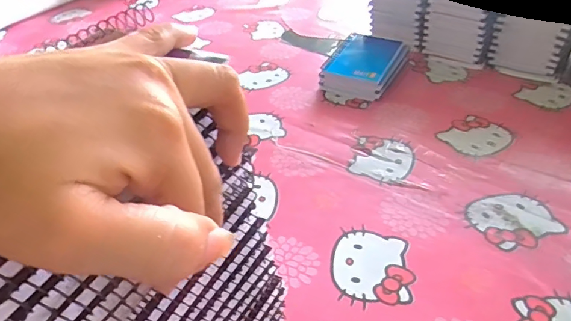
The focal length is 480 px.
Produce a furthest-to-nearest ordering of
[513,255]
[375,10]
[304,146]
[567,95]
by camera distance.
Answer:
[375,10], [567,95], [304,146], [513,255]

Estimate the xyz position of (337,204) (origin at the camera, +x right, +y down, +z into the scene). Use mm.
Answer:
(55, 46, 502)

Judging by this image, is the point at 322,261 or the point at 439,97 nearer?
the point at 322,261

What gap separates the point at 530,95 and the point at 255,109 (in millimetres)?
380

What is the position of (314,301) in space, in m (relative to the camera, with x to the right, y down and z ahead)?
(0.025, 0.121, 0.410)

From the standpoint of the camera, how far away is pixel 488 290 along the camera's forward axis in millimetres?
410

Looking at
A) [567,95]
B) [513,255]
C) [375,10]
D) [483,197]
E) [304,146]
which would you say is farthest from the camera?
[375,10]

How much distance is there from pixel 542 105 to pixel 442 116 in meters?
0.143

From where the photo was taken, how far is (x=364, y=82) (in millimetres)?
659

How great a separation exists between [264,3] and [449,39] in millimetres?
408

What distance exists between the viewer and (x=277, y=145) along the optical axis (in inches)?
23.24

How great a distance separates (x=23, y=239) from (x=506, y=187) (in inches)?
19.40

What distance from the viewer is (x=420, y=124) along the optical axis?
0.609 meters

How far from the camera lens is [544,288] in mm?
407

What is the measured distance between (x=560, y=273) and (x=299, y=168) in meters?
0.277

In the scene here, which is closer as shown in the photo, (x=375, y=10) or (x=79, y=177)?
(x=79, y=177)

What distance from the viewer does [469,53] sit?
72.6 centimetres

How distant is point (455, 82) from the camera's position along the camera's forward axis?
696mm

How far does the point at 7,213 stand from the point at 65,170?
0.017 metres

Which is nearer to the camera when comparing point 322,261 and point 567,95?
point 322,261

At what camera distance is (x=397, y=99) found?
0.659 m

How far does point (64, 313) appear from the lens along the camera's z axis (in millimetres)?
163

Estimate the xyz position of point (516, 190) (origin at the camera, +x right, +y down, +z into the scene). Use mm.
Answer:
(244, 32, 504)
